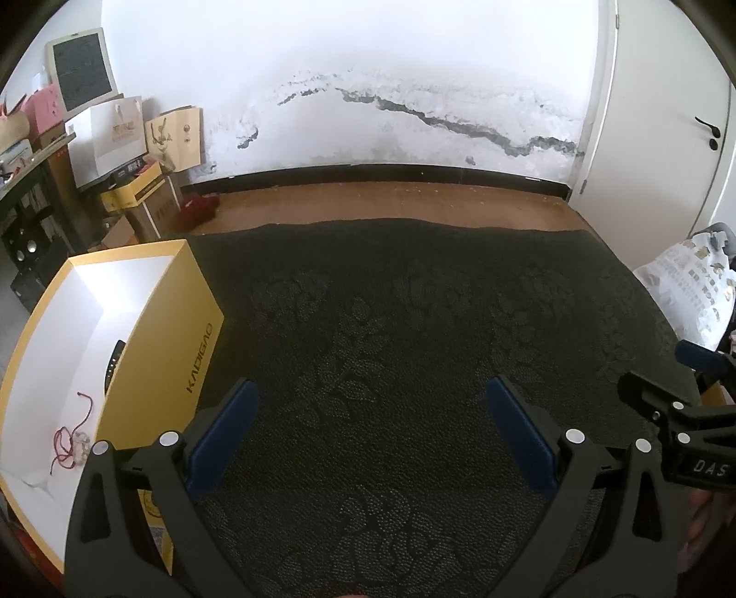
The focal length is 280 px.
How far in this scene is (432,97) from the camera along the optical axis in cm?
114.2

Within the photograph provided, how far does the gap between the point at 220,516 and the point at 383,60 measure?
1.575m

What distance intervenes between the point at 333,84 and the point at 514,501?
1.547 metres

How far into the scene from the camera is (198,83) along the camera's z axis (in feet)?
3.094

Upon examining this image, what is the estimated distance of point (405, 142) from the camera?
4.362 ft

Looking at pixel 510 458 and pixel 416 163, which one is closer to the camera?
pixel 510 458

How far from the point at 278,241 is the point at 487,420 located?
0.340 meters

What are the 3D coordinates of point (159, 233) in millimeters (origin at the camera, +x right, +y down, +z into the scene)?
(-1041, -322, 1095)

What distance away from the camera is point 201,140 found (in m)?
1.196

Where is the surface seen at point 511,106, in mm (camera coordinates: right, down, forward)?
(777, -1046, 1137)

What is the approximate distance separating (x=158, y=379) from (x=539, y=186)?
6.489ft

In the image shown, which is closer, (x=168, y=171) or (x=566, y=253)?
(x=566, y=253)

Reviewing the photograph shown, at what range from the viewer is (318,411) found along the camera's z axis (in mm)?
223

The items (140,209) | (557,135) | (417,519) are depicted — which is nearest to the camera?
(417,519)

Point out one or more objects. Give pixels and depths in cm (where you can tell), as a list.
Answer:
- yellow box [184,331]: 20.5 cm
- red cord [66,437]

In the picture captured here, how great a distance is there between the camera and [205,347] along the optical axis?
23.9 cm

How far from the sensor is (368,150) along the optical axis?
1.359 metres

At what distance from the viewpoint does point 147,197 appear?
3.104 feet
